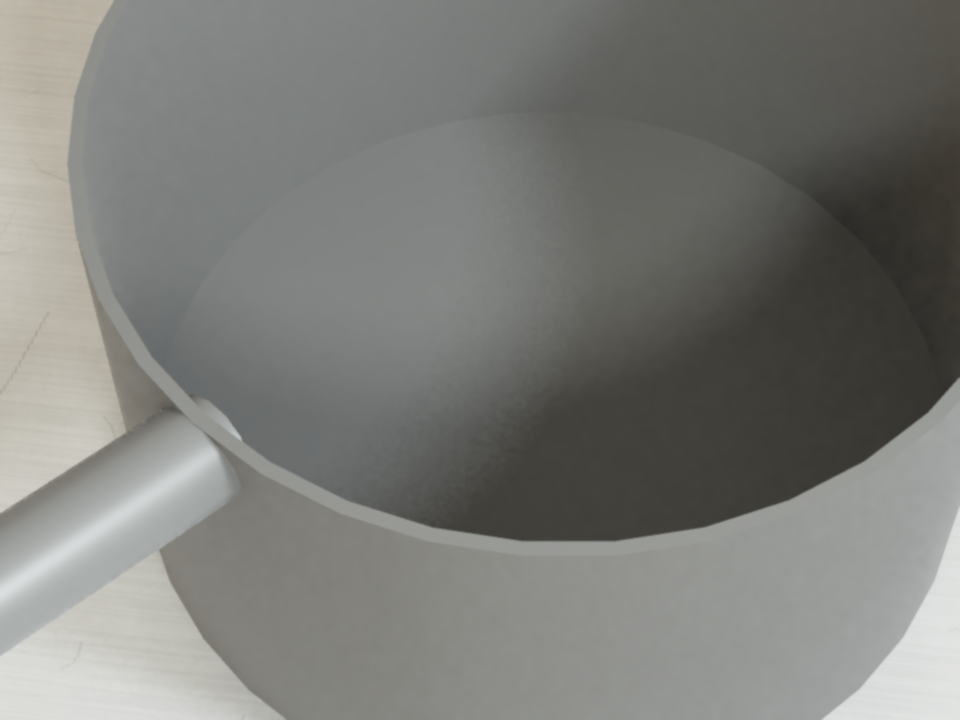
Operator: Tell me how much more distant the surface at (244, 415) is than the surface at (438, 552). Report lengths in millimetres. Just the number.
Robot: 144
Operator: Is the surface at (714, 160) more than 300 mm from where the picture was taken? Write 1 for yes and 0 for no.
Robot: 1
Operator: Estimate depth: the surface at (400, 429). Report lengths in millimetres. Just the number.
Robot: 649
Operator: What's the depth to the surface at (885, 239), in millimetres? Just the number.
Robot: 666
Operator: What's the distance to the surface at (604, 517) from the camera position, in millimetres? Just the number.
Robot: 635
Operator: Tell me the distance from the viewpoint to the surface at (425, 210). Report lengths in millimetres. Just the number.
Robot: 685
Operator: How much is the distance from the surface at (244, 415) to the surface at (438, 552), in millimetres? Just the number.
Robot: 154
